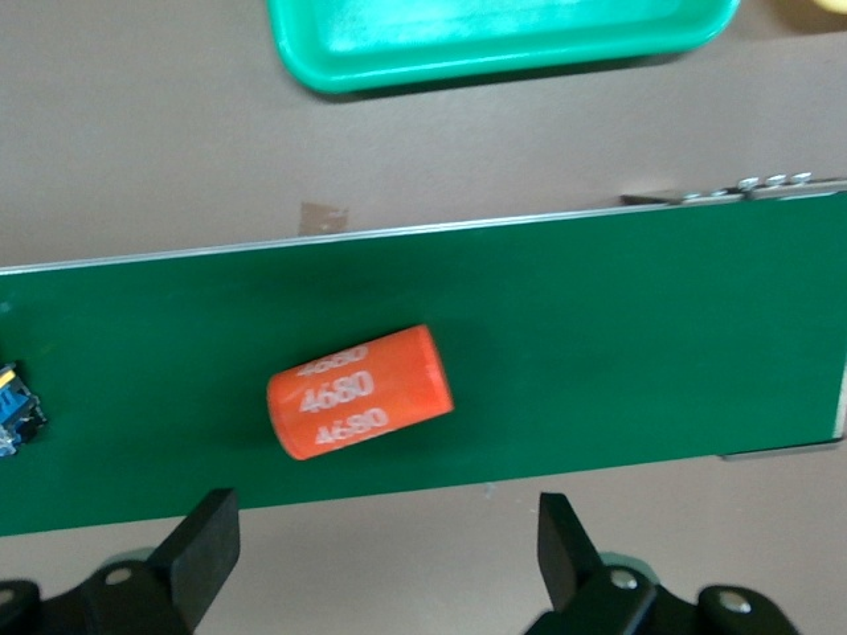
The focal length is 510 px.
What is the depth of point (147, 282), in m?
0.253
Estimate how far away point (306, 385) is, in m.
0.247
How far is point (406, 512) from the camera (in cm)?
38.2
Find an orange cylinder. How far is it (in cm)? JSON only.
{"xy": [360, 393], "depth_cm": 24.0}
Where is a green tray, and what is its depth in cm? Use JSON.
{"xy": [339, 45], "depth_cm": 28.9}
